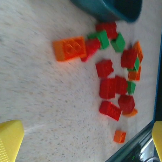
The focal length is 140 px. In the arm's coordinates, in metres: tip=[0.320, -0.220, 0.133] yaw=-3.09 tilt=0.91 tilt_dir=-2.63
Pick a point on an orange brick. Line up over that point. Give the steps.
Orange brick: at (70, 48)
Where the gripper would land: (15, 97)
Error right in the image ≈ 0.073 m
Error up in the image ≈ 0.065 m
Image right, in the arm's axes = (cos(yaw), sin(yaw)) = (cos(-3.09), sin(-3.09)) = (-0.999, -0.052)
Image up, in the arm's axes = (-sin(yaw), cos(yaw)) = (0.052, -0.999)
Move = error right · image right + error up · image up = 0.073 · (-0.999, -0.052) + 0.065 · (0.052, -0.999) = (-0.070, -0.069) m
Goal = tip + move = (0.320, -0.220) + (-0.070, -0.069) = (0.250, -0.289) m
Distance to move = √((-0.070)² + (-0.069)²) = 0.098 m
Already lined up (within 0.02 m)? 0.098 ≥ 0.02, so no
